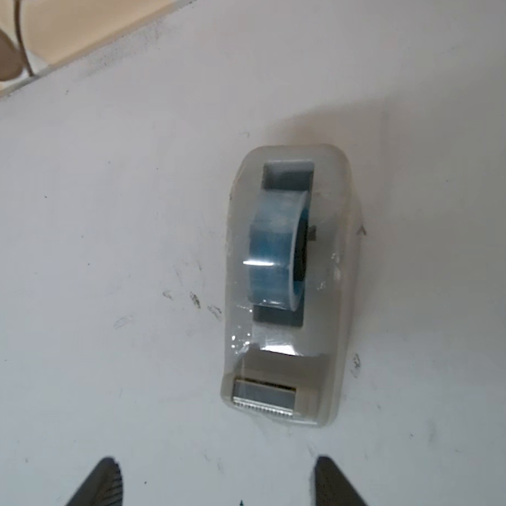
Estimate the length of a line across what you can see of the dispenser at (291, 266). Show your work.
Actual span ≈ 10.9 cm
Edge pixels: (283, 420), (299, 146)
Apparent span = √((299 - 283)² + (420 - 146)²) = 274 px
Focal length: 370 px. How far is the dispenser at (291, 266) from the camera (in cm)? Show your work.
Depth = focal length · actual span / apparent span = 370 · 10.9 / 274 = 14.7 cm
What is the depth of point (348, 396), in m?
0.182
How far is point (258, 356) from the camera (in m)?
0.169
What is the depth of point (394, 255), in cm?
19.1
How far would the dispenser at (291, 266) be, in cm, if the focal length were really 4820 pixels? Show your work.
Depth = focal length · actual span / apparent span = 4820 · 10.9 / 274 = 191.7 cm
